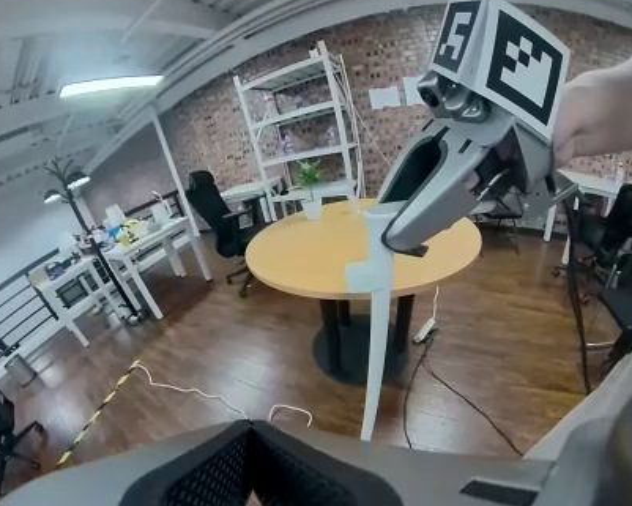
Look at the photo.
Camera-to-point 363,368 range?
1.24 m
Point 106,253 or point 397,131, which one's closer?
point 106,253
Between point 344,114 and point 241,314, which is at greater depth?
point 344,114
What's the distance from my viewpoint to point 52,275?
1.42 m
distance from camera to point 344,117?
2.69 m
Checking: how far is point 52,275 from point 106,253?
0.68 m
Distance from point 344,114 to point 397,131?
0.61 m
